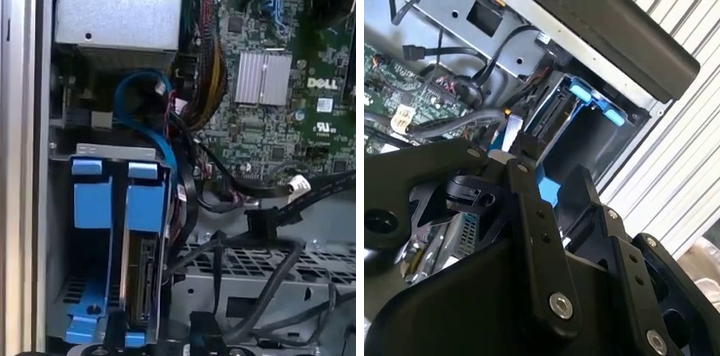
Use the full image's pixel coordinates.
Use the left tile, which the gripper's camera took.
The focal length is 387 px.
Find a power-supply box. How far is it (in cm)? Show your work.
Pixel: (114, 8)
Opposite edges: (55, 20), (179, 20)
Size in pixels = 179 − 55 = 124 px
True size ≈ 6.2 cm
Depth = focal length × true size / size in pixels = 387 × 6.2 / 124 = 19.4 cm
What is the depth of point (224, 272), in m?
0.300
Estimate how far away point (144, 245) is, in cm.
23.1
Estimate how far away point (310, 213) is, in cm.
36.9
